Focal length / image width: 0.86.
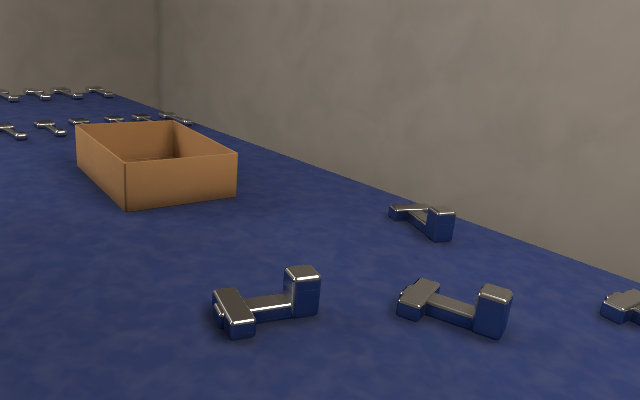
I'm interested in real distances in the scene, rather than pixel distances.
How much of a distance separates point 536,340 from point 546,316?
0.11 m

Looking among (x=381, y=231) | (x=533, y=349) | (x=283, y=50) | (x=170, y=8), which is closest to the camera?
(x=533, y=349)

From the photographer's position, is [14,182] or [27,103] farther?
[27,103]

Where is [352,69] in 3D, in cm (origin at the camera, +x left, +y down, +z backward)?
(-20.5, -82.4, -350.0)

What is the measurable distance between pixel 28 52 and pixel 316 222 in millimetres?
3798

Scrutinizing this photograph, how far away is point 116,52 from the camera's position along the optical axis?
4834 millimetres

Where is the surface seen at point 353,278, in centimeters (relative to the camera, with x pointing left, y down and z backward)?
(-7.6, 17.7, -124.9)

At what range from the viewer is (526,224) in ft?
9.36

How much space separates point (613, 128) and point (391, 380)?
2.07m

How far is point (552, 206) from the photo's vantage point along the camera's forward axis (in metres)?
2.74

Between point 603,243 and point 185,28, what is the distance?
366.9 centimetres

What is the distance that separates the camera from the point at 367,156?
11.594 ft

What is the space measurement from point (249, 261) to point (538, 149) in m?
1.96

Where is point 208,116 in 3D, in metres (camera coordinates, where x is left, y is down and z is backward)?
(0.948, -0.710, -4.710)

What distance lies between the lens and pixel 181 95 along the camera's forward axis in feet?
16.25

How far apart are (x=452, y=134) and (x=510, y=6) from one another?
0.71m

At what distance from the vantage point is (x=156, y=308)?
1055mm

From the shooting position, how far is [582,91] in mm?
2551

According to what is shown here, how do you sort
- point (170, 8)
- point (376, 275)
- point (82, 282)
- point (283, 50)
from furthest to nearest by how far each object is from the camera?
point (170, 8), point (283, 50), point (376, 275), point (82, 282)

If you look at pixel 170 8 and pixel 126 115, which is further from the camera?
pixel 170 8

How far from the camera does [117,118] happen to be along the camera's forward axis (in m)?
2.48

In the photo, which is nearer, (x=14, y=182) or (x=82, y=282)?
(x=82, y=282)

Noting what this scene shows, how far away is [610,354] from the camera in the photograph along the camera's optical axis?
104.7 centimetres
